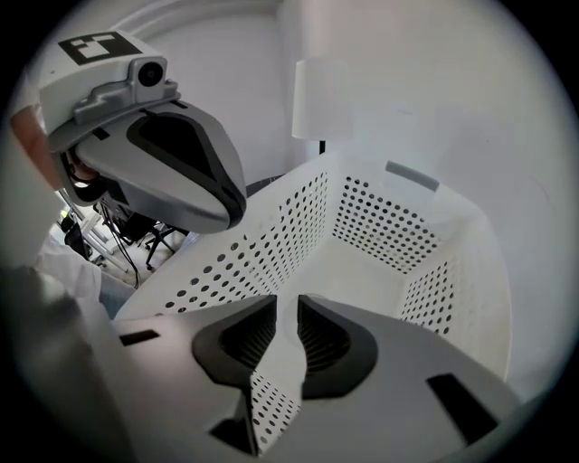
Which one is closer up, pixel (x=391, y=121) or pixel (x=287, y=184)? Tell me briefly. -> Pixel (x=287, y=184) is closer.
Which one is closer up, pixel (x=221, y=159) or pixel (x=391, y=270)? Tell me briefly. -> Pixel (x=221, y=159) is closer.
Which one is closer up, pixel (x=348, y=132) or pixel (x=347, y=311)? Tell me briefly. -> Pixel (x=347, y=311) is closer.
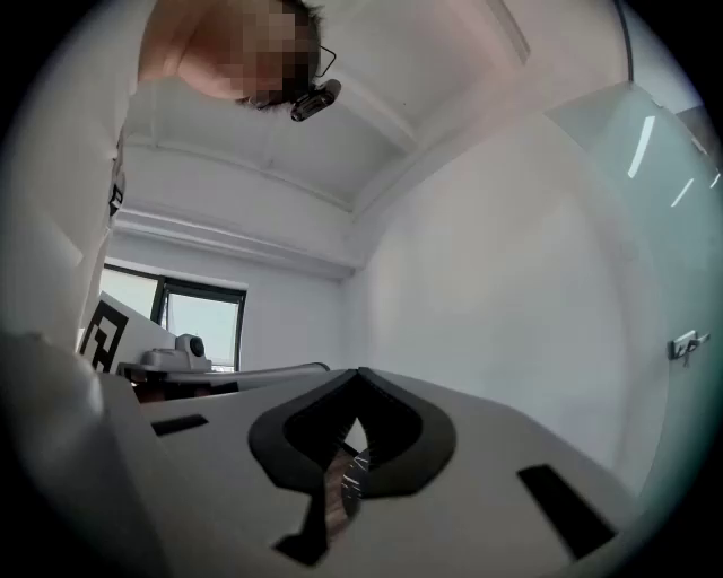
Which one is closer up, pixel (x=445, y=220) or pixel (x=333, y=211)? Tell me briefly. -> Pixel (x=445, y=220) is closer.
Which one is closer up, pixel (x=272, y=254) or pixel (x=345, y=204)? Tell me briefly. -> Pixel (x=272, y=254) is closer.
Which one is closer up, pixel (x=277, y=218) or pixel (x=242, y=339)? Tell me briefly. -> Pixel (x=242, y=339) is closer.
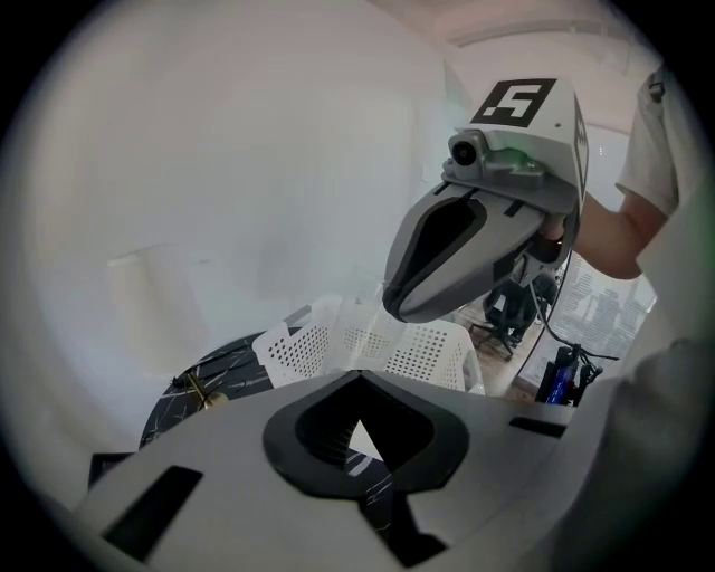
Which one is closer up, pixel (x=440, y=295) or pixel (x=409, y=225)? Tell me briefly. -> Pixel (x=440, y=295) is closer.
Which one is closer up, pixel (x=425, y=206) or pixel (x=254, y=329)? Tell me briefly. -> Pixel (x=425, y=206) is closer.
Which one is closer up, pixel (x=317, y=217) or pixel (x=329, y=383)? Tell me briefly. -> Pixel (x=329, y=383) is closer.
